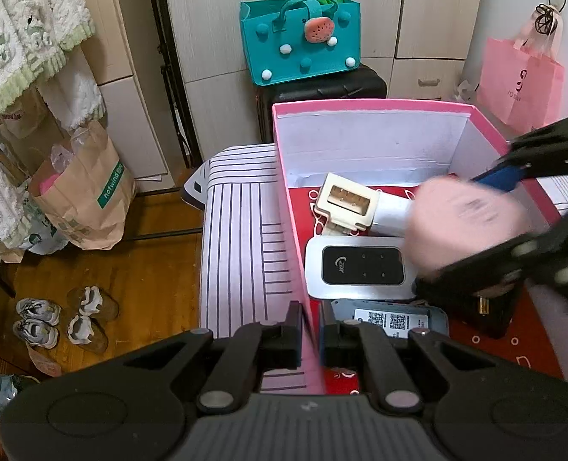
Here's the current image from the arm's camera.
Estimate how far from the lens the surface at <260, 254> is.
28.9cm

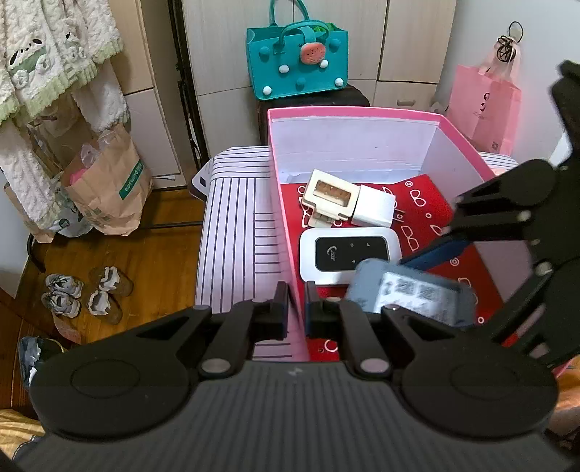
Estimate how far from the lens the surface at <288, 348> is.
20.1cm

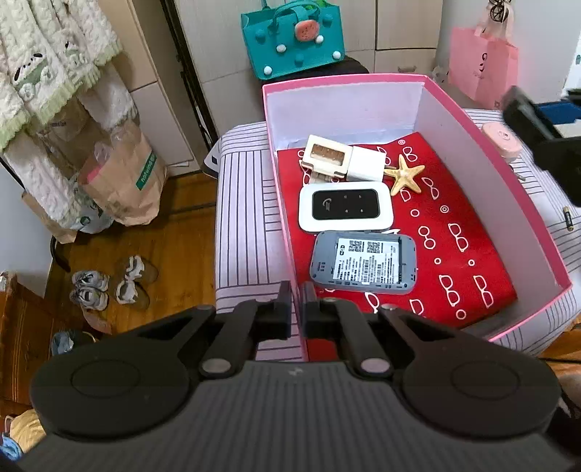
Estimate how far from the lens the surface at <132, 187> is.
84.5cm

